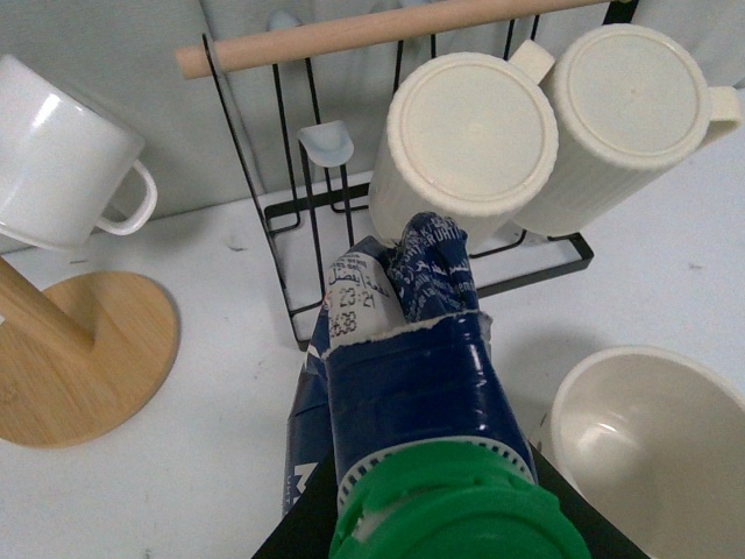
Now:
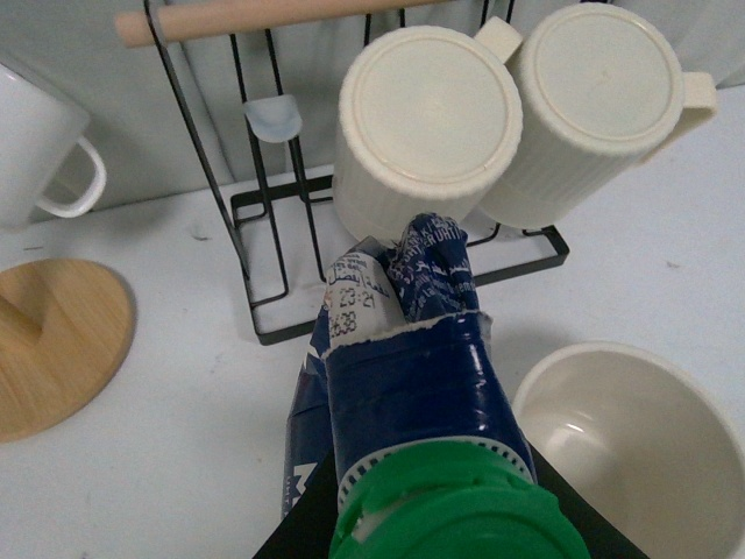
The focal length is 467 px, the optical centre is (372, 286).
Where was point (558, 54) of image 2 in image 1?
[589, 74]
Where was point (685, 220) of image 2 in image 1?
[706, 222]
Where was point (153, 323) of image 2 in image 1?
[196, 331]
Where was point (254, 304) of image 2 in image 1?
[292, 312]
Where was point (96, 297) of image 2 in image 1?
[142, 308]
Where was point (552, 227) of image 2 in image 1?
[577, 234]
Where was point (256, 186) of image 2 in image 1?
[290, 197]
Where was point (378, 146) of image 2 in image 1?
[425, 167]
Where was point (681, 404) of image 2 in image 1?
[712, 404]
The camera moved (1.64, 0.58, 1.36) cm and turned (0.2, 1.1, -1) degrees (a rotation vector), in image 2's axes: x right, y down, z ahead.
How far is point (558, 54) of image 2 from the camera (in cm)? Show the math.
Same point in image 1: (589, 74)
Lens distortion: small
Corrected for the turn = (589, 74) rotated by (-0.2, -1.1, 1) degrees = (581, 82)
Parallax in y = 82 - 54 = 28 px
Pixels from centre = 82 - 286 = -204 px
Depth = (focal length * move down - pixels from centre * move ahead) / parallax = (467 * 0.58 - (-204) * 1.36) / 28 = (270.86 - (-277.44)) / 28 = 548.3 / 28 = 19.6 cm
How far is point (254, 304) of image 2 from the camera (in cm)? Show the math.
Same point in image 1: (292, 312)
Lens distortion: small
Corrected for the turn = (292, 312) rotated by (-0.2, -1.1, 1) degrees = (282, 312)
Parallax in x = 282 - 254 = 28 px
Pixels from centre = 282 - 372 = -90 px
Depth = (focal length * move right - pixels from centre * move ahead) / parallax = (467 * 1.64 - (-90) * 1.36) / 28 = (765.88 - (-122.4)) / 28 = 888.28 / 28 = 31.7 cm
